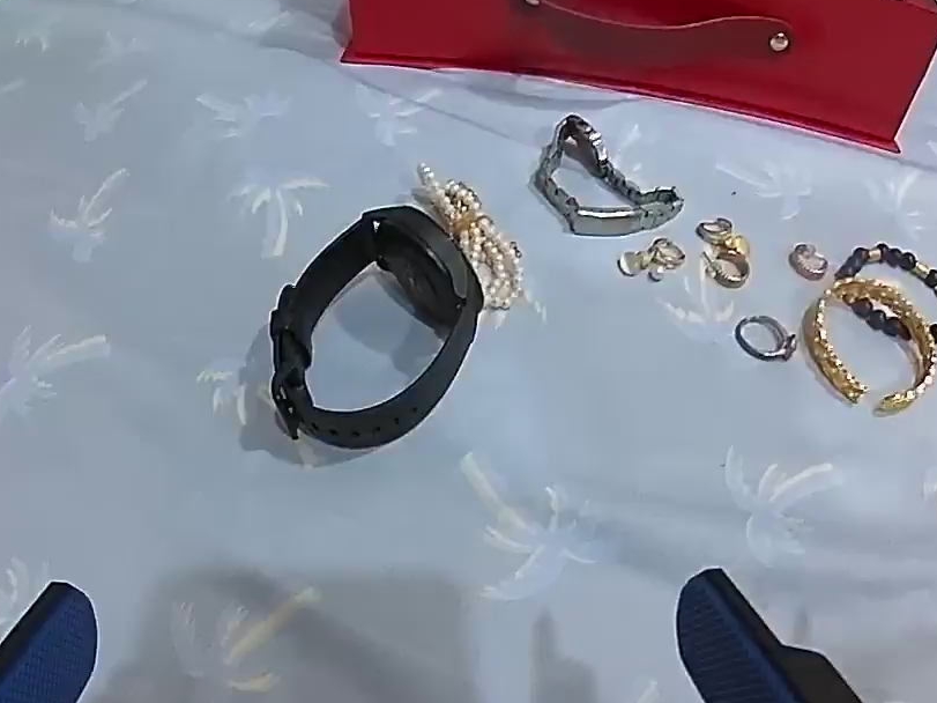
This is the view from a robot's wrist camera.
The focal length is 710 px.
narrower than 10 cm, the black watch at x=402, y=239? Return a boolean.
True

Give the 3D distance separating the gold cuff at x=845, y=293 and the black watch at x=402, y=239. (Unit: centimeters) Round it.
19 cm

